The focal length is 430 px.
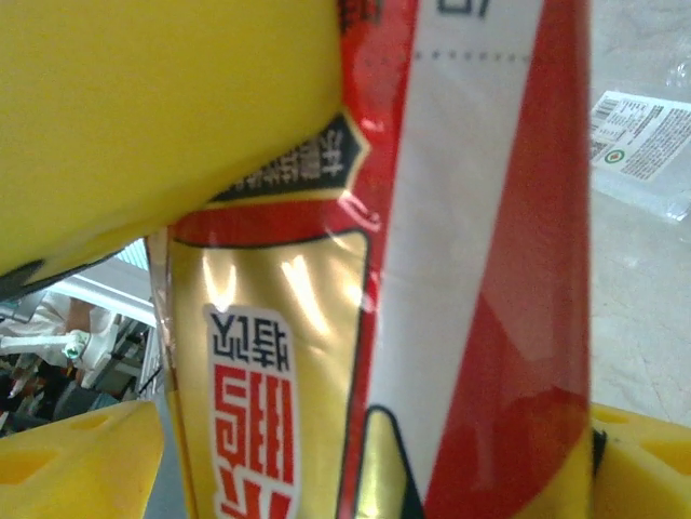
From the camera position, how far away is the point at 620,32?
1.373 feet

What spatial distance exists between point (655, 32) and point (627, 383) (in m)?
0.326

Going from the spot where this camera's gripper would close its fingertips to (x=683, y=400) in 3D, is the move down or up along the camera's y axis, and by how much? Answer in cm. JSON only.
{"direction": "down", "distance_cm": 4.9}

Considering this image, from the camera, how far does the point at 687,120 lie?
27.6 cm

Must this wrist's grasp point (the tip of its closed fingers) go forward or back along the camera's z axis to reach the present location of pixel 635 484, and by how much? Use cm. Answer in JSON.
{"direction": "back", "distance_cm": 3.2}

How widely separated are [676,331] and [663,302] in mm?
22

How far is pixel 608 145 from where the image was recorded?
312 millimetres

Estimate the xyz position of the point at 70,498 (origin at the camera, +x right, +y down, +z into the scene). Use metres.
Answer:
(-0.040, 0.035, 0.062)

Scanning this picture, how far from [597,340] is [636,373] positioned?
0.033 meters

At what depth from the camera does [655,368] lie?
271mm

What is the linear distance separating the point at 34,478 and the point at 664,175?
0.341m

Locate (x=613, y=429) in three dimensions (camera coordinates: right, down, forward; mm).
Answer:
(47, 29, 73)

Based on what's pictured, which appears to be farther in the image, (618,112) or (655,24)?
(655,24)

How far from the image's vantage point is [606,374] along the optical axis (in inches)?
11.44

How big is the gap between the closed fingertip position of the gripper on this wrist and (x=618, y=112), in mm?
340

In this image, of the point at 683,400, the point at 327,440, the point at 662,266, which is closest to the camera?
the point at 327,440

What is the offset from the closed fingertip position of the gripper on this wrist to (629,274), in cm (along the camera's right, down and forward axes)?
(21.1, -2.5, 21.6)

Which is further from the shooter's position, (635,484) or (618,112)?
(618,112)

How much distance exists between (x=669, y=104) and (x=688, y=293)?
130 mm

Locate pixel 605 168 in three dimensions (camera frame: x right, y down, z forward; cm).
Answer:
(19.2, -6.7, 30.5)

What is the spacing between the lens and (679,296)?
0.916ft

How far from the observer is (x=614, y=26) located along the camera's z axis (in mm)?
427

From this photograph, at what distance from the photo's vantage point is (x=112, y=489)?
73mm

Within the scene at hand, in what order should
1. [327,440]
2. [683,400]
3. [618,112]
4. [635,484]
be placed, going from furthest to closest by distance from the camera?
[618,112]
[683,400]
[635,484]
[327,440]

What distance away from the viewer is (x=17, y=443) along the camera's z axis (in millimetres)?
71

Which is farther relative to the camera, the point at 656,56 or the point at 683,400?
the point at 656,56

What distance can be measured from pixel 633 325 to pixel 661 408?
0.184 feet
